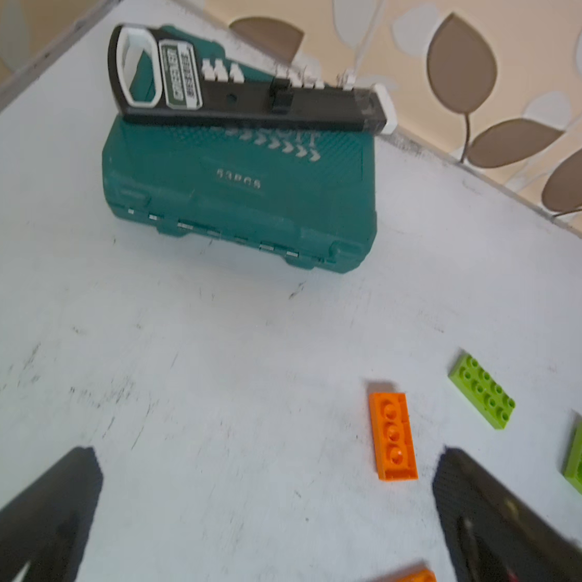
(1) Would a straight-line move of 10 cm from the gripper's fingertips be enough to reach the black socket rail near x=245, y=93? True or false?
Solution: false
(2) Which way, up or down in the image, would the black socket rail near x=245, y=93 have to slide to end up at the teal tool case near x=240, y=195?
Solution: down
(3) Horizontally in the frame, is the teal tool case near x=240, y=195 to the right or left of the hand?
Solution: left
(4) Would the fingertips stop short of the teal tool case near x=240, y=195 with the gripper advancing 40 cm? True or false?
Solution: false
